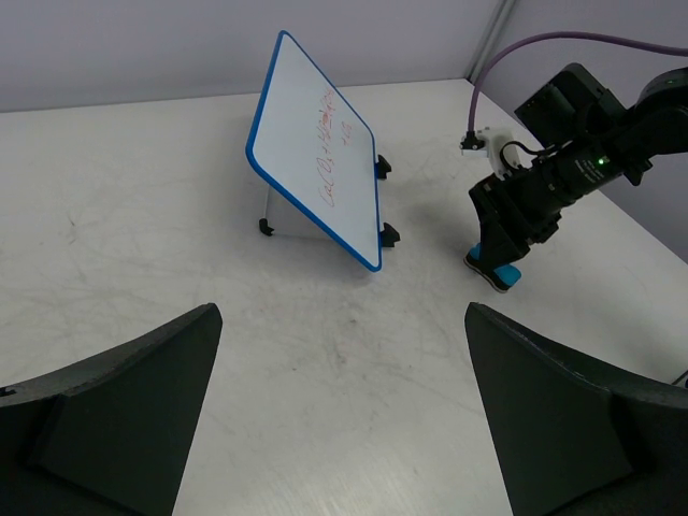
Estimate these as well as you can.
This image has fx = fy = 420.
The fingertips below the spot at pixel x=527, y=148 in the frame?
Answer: yes
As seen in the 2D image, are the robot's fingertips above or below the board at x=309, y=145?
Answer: below
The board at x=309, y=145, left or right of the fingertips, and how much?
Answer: left 4.2 cm
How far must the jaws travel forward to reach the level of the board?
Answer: 33.1 cm
